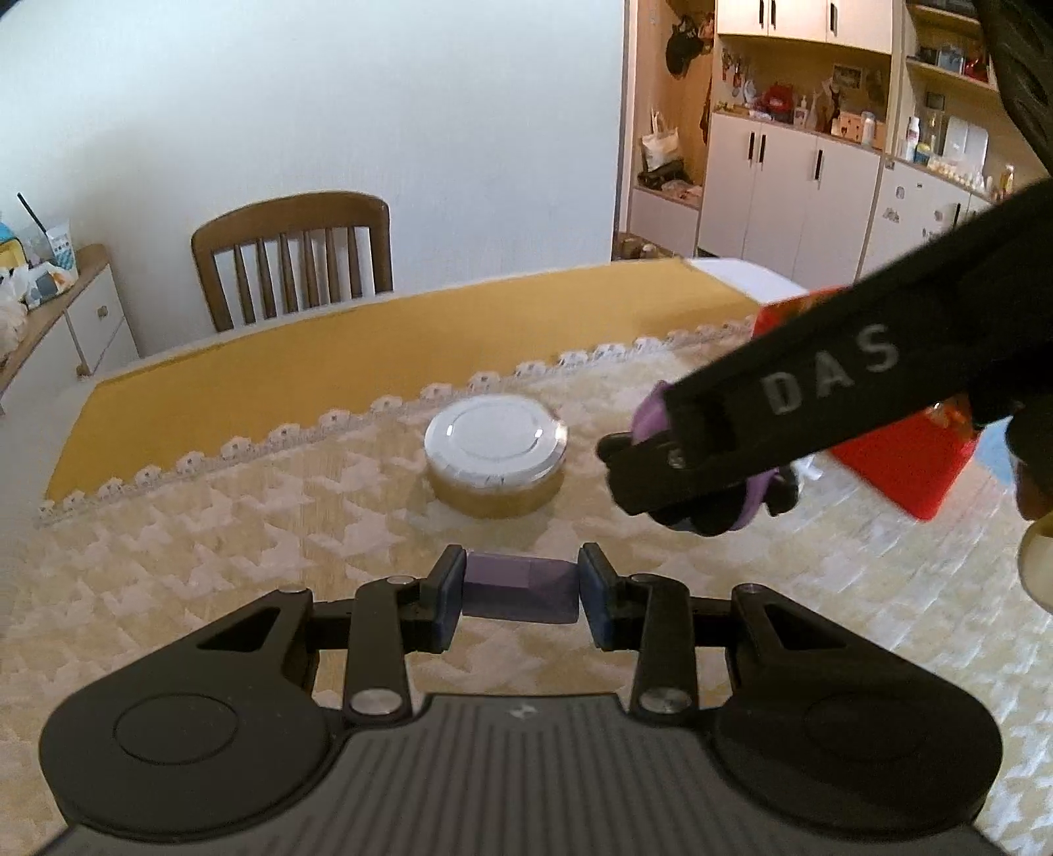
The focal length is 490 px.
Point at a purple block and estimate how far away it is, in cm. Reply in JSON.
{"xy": [502, 587], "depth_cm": 13.6}
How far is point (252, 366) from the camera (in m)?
0.359
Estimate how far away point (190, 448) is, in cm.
28.1
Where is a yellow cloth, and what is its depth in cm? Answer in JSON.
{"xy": [261, 382], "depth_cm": 34.1}
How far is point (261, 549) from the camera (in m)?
0.222
